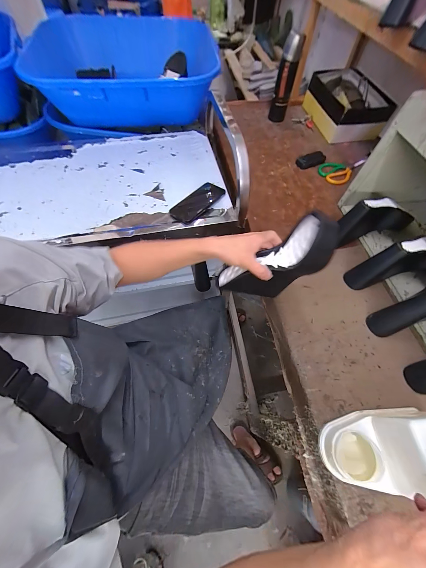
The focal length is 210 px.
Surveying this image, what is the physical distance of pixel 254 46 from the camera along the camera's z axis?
1.265m

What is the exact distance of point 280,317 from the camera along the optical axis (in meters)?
0.487

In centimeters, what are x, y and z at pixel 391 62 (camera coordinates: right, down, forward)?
(59.9, -74.2, 71.8)

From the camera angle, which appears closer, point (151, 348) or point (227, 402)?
point (151, 348)

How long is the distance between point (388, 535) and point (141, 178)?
2.728 feet

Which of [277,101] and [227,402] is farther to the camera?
[227,402]

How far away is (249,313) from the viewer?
121.0cm

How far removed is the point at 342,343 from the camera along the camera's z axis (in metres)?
0.463

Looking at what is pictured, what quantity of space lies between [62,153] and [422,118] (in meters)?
0.973

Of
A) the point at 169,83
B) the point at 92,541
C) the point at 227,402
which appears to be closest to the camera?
the point at 92,541

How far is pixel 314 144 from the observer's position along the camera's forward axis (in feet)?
2.620

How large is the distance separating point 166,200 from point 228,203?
17.7 centimetres

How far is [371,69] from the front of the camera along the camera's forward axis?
79.0cm

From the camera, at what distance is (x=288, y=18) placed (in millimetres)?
1092

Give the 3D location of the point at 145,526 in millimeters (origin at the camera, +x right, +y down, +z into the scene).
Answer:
(-134, 479, 424)

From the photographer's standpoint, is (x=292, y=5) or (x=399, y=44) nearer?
(x=399, y=44)

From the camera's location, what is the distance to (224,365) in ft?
2.169

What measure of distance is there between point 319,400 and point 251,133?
35.94 inches

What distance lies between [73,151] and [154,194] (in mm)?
378

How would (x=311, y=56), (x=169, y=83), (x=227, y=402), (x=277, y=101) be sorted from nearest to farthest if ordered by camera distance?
1. (x=169, y=83)
2. (x=277, y=101)
3. (x=227, y=402)
4. (x=311, y=56)

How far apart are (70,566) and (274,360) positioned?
102.3 centimetres

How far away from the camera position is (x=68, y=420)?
21.7cm

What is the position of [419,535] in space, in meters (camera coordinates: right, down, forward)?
(0.197, 0.240, 0.204)
